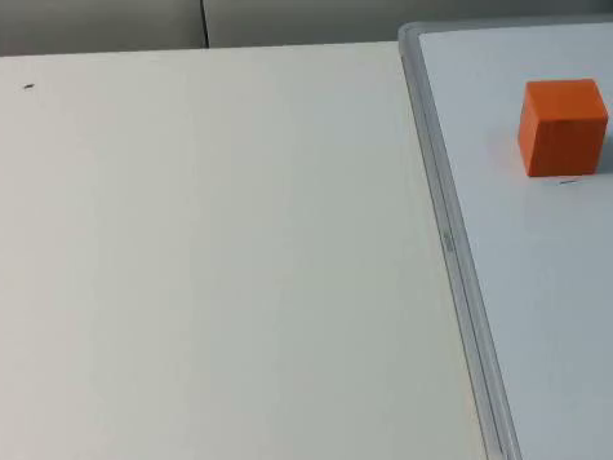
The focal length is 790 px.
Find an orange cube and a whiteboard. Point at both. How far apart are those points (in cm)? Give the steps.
Orange cube: pixel (564, 116), depth ≈ 55.9 cm
Whiteboard: pixel (599, 268), depth ≈ 53.7 cm
Offset across the image ≈ 10.9 cm
Depth offset = 55.9 - 53.7 = 2.2 cm
Total distance = √(offset across the image² + depth offset²) = √(10.9² + 2.2²) = 11.1 cm
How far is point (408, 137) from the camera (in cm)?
65.2
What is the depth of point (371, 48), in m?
0.745
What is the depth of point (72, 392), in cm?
49.0
